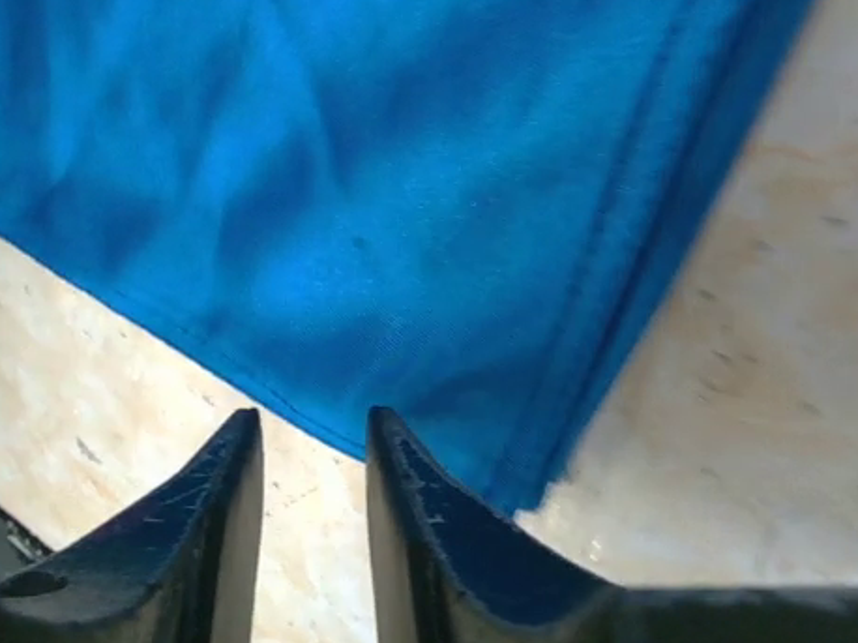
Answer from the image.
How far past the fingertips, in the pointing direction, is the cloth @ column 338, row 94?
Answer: 0.044 m ahead.
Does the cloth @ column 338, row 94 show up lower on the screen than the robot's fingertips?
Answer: No.
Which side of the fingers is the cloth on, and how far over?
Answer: My estimate is 0.004 m to the right.
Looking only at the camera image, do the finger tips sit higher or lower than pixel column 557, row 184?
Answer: In the camera image, the finger tips appear lower than pixel column 557, row 184.
